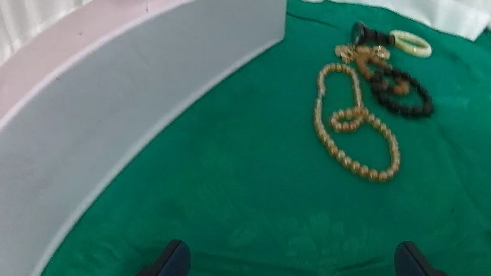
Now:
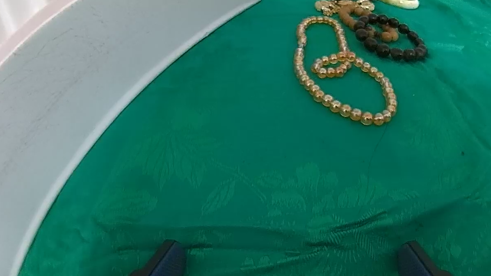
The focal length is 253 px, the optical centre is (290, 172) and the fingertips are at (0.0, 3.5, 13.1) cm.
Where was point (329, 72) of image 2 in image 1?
[344, 127]
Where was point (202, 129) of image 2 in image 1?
[229, 172]
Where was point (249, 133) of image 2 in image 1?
[271, 181]
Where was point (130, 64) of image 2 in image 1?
[163, 97]
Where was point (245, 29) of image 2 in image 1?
[270, 72]
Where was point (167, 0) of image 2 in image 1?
[201, 38]
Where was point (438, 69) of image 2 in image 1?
[441, 125]
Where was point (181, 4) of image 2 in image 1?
[213, 42]
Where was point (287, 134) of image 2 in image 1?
[304, 185]
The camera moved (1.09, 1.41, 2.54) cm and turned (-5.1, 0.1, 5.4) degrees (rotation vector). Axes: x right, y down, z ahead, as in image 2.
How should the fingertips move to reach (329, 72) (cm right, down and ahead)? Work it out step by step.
Same point in image 1: (344, 127)
Lens distortion: too large to triangulate
Depth by eye ≈ 17.2 cm
Right of the camera ≈ 2.9 cm
Down from the camera ≈ -7.3 cm
Offset = (right, down, depth) − fingertips = (2.9, -7.3, 17.2) − (0.0, 3.5, 13.1) = (2.9, -10.8, 4.1) cm
Between the fingers? no
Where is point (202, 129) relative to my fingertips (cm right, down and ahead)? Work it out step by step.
Same point in image 1: (229, 172)
Lens distortion: too large to triangulate
Depth by eye ≈ 14.4 cm
Right of the camera ≈ -5.3 cm
Down from the camera ≈ -2.6 cm
Offset = (right, down, depth) − fingertips = (-5.3, -2.6, 14.4) − (0.0, 3.5, 13.1) = (-5.3, -6.1, 1.3) cm
Between the fingers? no
